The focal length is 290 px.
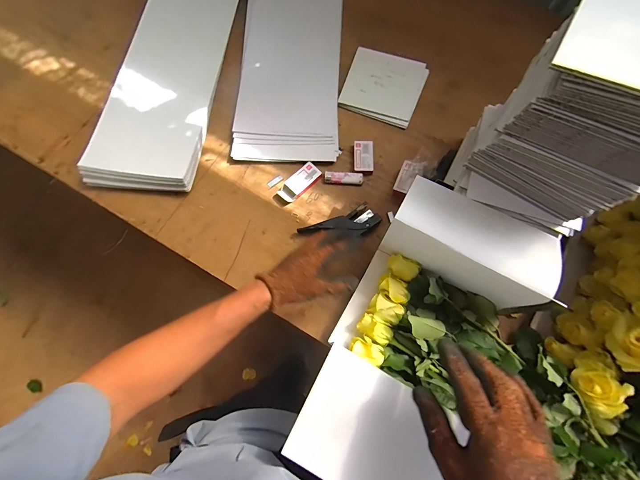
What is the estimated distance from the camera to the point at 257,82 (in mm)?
644

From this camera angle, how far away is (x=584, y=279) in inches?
20.02

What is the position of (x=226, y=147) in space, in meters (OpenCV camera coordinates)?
(-0.197, -0.194, 0.612)

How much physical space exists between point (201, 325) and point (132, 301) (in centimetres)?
153.6

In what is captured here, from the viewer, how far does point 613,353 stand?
391mm

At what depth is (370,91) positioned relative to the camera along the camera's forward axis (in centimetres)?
64.2

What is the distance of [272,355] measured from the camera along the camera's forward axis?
1324 millimetres

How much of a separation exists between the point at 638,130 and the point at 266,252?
0.503 metres

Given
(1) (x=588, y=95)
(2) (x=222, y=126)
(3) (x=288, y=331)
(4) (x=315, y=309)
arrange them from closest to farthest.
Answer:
1. (1) (x=588, y=95)
2. (4) (x=315, y=309)
3. (2) (x=222, y=126)
4. (3) (x=288, y=331)

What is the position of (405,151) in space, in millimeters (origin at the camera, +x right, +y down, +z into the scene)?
(177, -183, 607)

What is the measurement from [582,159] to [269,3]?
29.63 inches

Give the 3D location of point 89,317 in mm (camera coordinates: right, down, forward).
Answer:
(-1216, 408, 1538)

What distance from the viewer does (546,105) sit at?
0.302 m

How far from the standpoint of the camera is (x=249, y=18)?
69.1 centimetres

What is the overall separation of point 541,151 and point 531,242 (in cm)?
11.8

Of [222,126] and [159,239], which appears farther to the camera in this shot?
[222,126]

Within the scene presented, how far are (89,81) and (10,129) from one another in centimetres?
21.2

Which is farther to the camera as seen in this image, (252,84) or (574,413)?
(252,84)

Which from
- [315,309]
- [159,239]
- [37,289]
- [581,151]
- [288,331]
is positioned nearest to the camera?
[581,151]

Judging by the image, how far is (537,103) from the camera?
30.5 cm

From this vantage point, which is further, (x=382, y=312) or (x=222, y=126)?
(x=222, y=126)

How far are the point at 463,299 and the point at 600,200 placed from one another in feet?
0.704

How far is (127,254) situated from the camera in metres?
1.593
